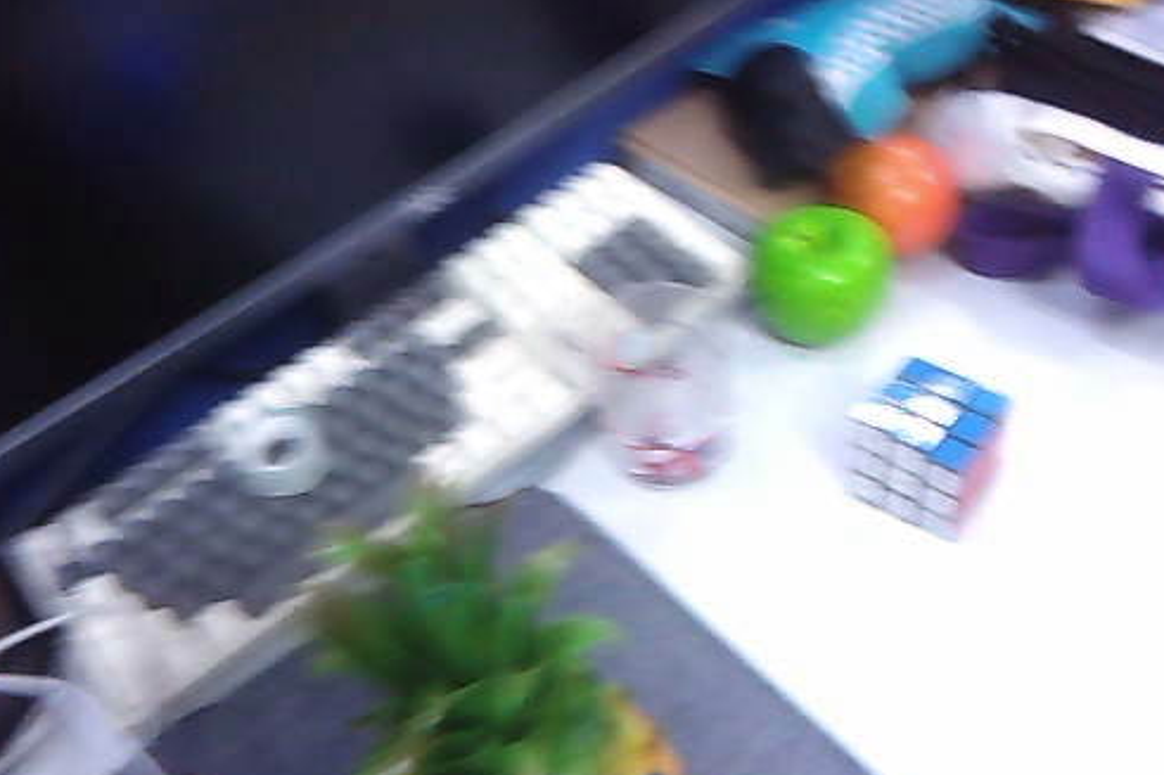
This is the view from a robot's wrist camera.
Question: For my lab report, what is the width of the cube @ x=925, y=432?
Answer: Approx. 0.075 m

